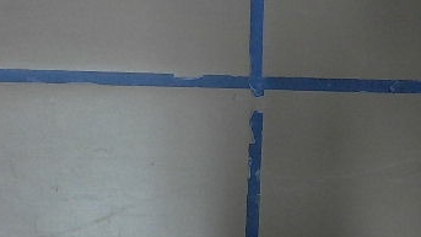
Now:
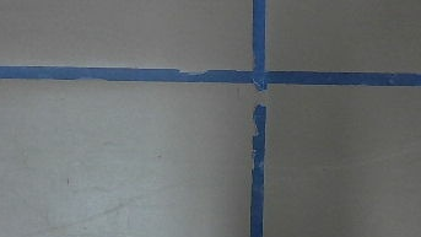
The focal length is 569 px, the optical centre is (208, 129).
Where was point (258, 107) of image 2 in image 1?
[254, 114]
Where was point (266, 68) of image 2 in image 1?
[264, 73]
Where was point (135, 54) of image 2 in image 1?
[128, 58]
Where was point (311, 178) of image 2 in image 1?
[308, 188]
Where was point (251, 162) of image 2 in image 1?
[246, 171]
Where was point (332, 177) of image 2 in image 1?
[330, 186]
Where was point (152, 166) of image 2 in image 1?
[145, 174]
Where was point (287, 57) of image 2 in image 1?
[285, 62]
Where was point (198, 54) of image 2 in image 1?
[193, 58]
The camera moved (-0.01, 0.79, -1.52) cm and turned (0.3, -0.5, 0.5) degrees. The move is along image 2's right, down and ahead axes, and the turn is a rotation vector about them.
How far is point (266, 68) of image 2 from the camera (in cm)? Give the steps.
In image 1: (264, 73)
Lens distortion: small
Without the rotation = (264, 73) rotated by (-0.3, 0.5, -0.5) degrees = (269, 75)
Shift in y = 75 - 68 = 7 px, too small to triangulate
Depth ≈ 45.1 cm
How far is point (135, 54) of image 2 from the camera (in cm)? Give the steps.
In image 1: (128, 58)
Lens distortion: small
Without the rotation = (128, 58) rotated by (-0.3, 0.5, -0.5) degrees = (133, 62)
Shift in y = 62 - 54 = 8 px, too small to triangulate
Depth ≈ 45.0 cm
